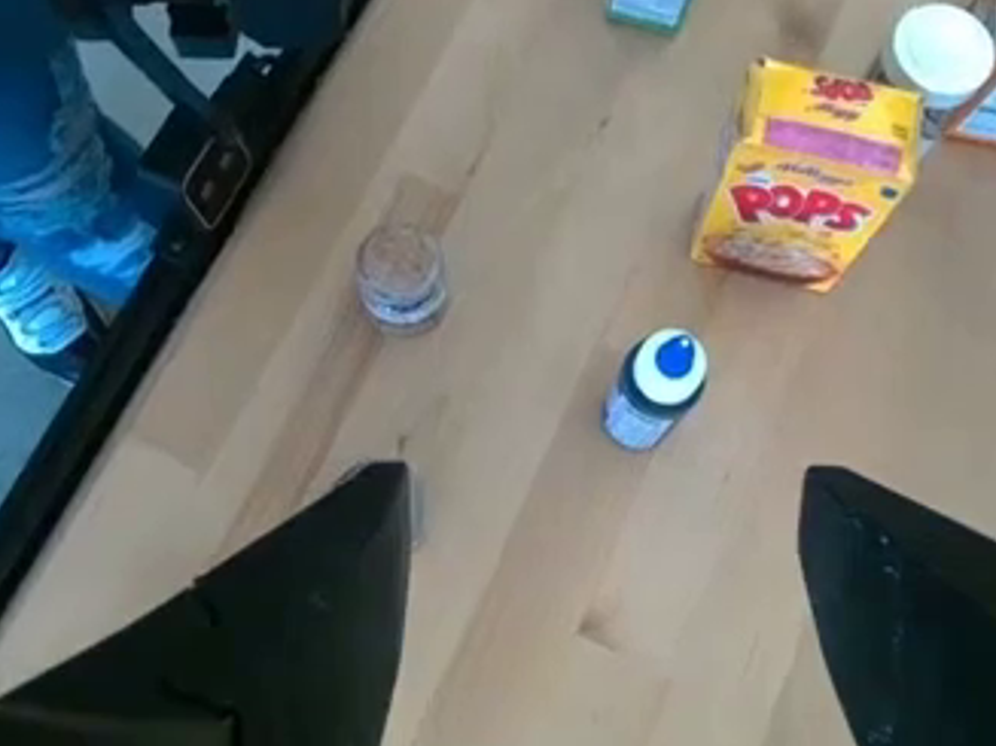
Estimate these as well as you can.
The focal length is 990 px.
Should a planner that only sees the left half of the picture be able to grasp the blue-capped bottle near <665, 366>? no
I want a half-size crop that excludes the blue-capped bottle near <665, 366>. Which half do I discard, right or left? right
